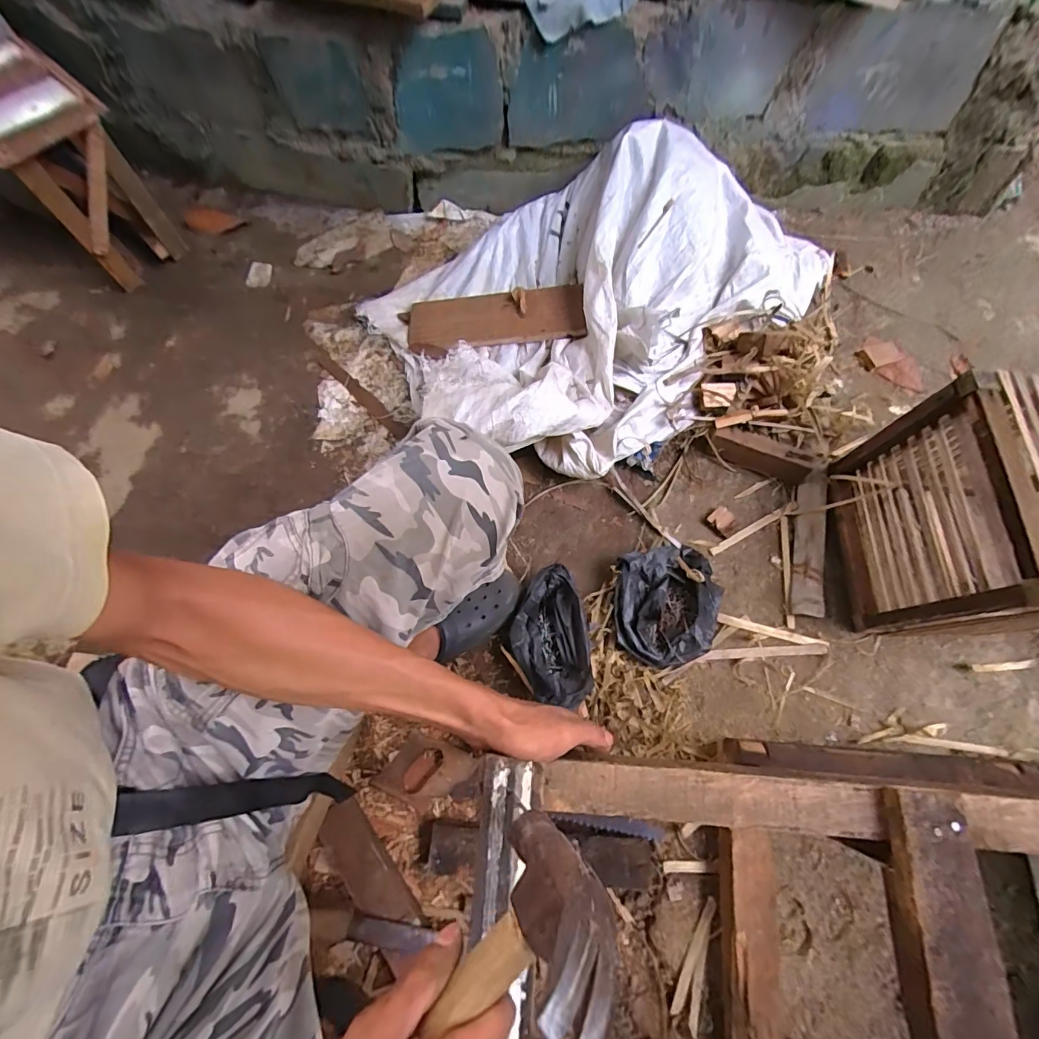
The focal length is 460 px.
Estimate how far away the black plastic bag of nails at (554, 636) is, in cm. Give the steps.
Opposite edges: (546, 566), (575, 710)
Physical size ≈ 23.9 cm
Size in the image = √((575 - 546)² + (710 - 566)²) = 147 px
Depth = focal length · physical size / size in the image = 460 · 23.9 / 147 = 74.8 cm
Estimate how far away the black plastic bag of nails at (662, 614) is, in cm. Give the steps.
Opposite edges: (666, 545), (666, 668)
Physical size ≈ 20.6 cm
Size in the image = 668 - 545 = 123 px
Depth = focal length · physical size / size in the image = 460 · 20.6 / 123 = 77.0 cm
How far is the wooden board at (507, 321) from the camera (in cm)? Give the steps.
Opposite edges: (407, 331), (583, 308)
Physical size ≈ 38.4 cm
Size in the image = √((583 - 407)² + (331 - 308)²) = 177 px
Depth = focal length · physical size / size in the image = 460 · 38.4 / 177 = 99.8 cm
